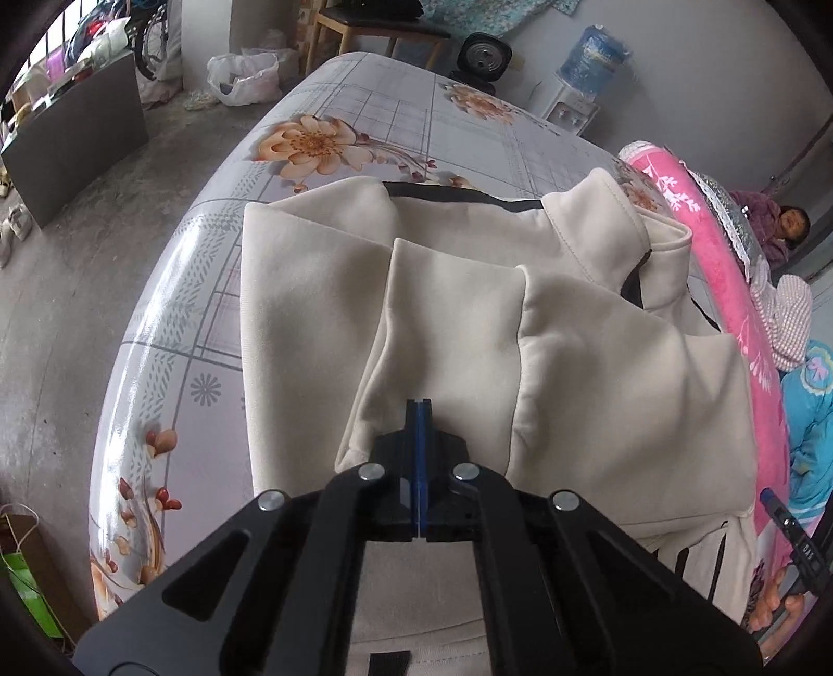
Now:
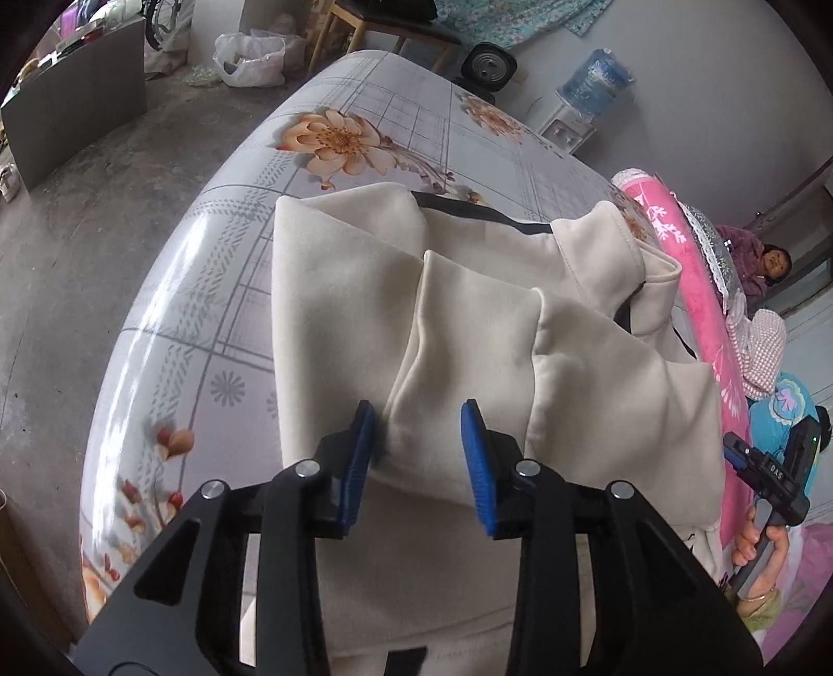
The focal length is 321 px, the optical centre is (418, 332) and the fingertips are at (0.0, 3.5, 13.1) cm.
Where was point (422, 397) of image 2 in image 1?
[392, 389]
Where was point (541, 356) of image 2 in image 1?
[529, 339]
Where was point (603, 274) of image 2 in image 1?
[601, 245]
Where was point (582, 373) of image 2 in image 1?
[580, 354]
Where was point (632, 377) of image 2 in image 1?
[642, 354]
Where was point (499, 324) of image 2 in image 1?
[477, 307]
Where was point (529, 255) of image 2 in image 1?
[518, 233]
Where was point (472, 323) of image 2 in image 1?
[446, 308]
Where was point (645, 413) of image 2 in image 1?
[661, 394]
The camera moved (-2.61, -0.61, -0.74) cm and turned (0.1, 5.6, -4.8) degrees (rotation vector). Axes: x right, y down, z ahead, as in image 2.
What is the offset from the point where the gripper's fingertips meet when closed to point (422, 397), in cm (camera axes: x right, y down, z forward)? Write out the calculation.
Same point in image 1: (392, 389)
Lens distortion: small
Corrected for the turn = (392, 389) rotated by (-0.1, -5.6, 4.8) degrees = (355, 387)
Shift in x = 355 - 422 = -67 px
Pixels from centre = 355 - 418 = -63 px
Depth = (focal length * move right - pixels from centre * move ahead) / shift = (321 * (-2.61) - (-63) * (-0.74)) / (-67) = (-837.81 - 46.62) / (-67) = -884.43 / (-67) = 13.2 cm
Right of the camera = (x - centre x) * depth / focal length = (422 - 418) * 13.2 / 321 = 0.2 cm
Down from the camera = (y - centre y) * depth / focal length = (397 - 332) * 13.2 / 321 = 2.7 cm
Offset = (right, down, depth) - fingertips = (0.2, 2.7, 13.2) - (0.0, 3.5, 13.1) = (0.2, -0.8, 0.1) cm
Between the fingers? yes
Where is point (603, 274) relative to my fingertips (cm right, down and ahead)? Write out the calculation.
Same point in image 1: (601, 245)
Lens distortion: significant, but it mostly cancels in the depth
Corrected for the turn = (601, 245) rotated by (-0.1, -5.6, 4.8) degrees = (568, 263)
Shift in x = 568 - 603 = -35 px
Pixels from centre = 568 - 418 = 150 px
Depth = (focal length * move right - pixels from centre * move ahead) / shift = (321 * (-2.61) - 150 * (-0.74)) / (-35) = (-837.81 - (-111)) / (-35) = -726.81 / (-35) = 20.8 cm
Right of the camera ~ 13.7 cm
Down from the camera ~ -4.3 cm
Offset = (right, down, depth) - fingertips = (13.7, -4.3, 20.8) - (0.0, 3.5, 13.1) = (13.7, -7.8, 7.7) cm
Between the fingers? no
